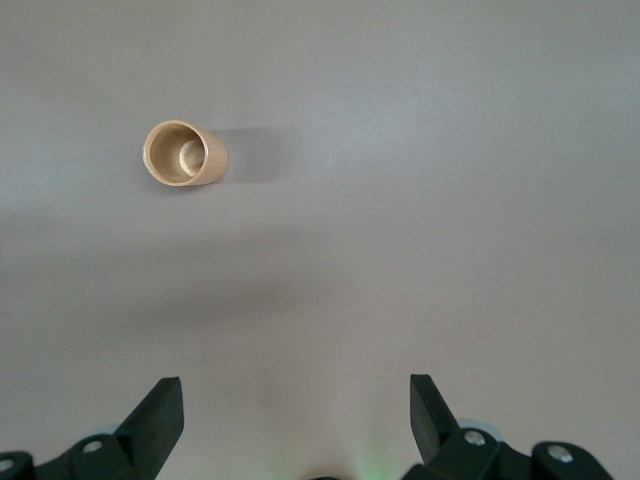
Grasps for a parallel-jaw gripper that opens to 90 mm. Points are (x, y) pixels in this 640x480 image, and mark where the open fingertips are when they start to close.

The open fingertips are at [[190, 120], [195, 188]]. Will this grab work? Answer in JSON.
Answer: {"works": true}

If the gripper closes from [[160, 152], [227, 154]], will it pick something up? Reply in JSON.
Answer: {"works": false, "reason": "finger_hits_object"}

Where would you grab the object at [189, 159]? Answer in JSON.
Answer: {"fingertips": [[199, 186], [205, 128]]}

